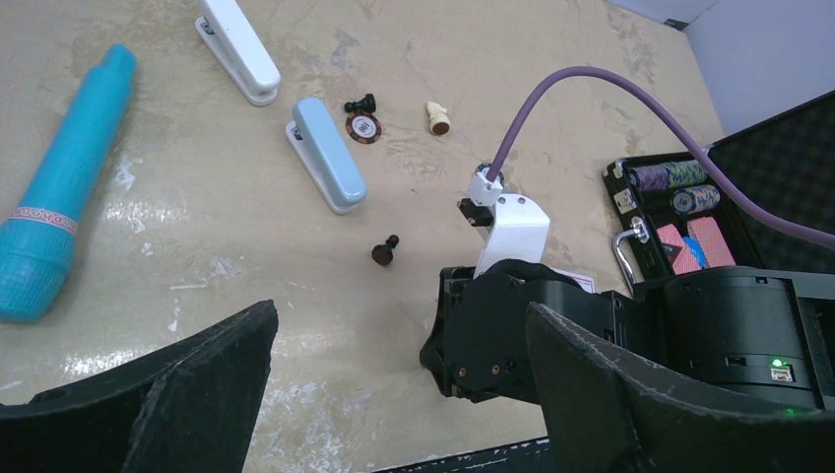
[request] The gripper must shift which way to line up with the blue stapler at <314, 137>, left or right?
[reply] left
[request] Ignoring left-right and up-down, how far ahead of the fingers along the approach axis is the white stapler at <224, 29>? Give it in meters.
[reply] 0.309 meters
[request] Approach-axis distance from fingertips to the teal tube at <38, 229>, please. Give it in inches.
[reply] 4.4 inches
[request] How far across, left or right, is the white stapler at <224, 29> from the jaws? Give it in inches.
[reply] left 6.6 inches
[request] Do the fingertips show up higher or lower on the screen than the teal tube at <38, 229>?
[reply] lower
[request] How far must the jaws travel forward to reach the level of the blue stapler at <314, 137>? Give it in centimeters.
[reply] 23.8 centimeters
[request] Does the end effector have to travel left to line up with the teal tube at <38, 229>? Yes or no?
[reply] yes
